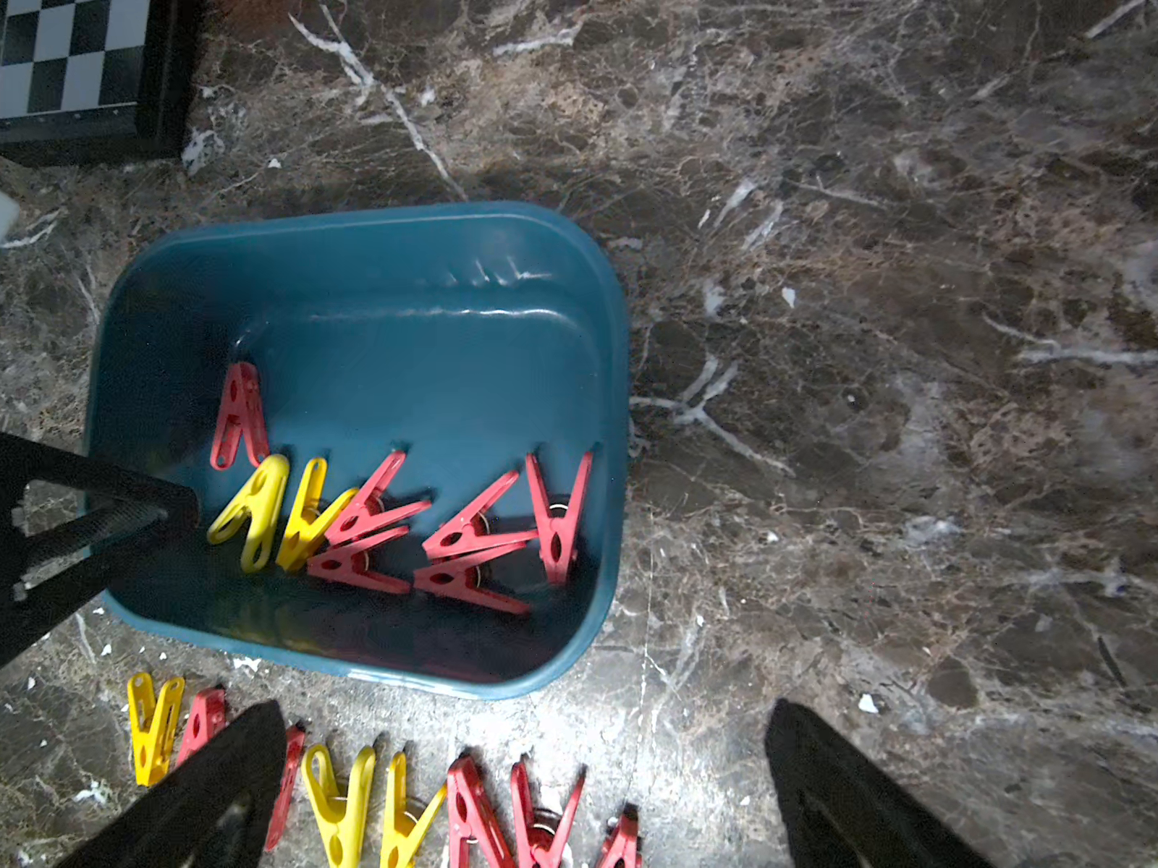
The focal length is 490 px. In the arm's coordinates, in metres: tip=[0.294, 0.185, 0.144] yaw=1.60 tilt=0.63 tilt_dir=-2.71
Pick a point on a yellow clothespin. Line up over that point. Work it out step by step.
Yellow clothespin: at (252, 518)
Spot straight below the gripper: (580, 637)
Error right in the image ≈ -0.182 m
Error up in the image ≈ 0.032 m
Image right, in the arm's axes = (cos(yaw), sin(yaw)) = (cos(1.60), sin(1.60)) = (-0.029, 1.000)
Image up, in the arm's axes = (-sin(yaw), cos(yaw)) = (-1.000, -0.029)
Move = error right * image right + error up * image up = -0.182 * (-0.029, 1.000) + 0.032 * (-1.000, -0.029) = (-0.027, -0.183) m
Target = tip + move = (0.294, 0.185) + (-0.027, -0.183) = (0.267, 0.002) m
Distance to move = sqrt((-0.027)^2 + (-0.183)^2) = 0.185 m
Already lined up (within 0.02 m)? 0.185 >= 0.02, so no
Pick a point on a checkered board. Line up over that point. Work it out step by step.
Checkered board: at (67, 66)
Spot straight below the gripper: (580, 637)
Error right in the image ≈ -0.320 m
Error up in the image ≈ 0.287 m
Image right, in the arm's axes = (cos(yaw), sin(yaw)) = (cos(1.60), sin(1.60)) = (-0.029, 1.000)
Image up, in the arm's axes = (-sin(yaw), cos(yaw)) = (-1.000, -0.029)
Move = error right * image right + error up * image up = -0.320 * (-0.029, 1.000) + 0.287 * (-1.000, -0.029) = (-0.278, -0.328) m
Target = tip + move = (0.294, 0.185) + (-0.278, -0.328) = (0.016, -0.143) m
Distance to move = sqrt((-0.278)^2 + (-0.328)^2) = 0.430 m
Already lined up (within 0.02 m)? 0.430 >= 0.02, so no
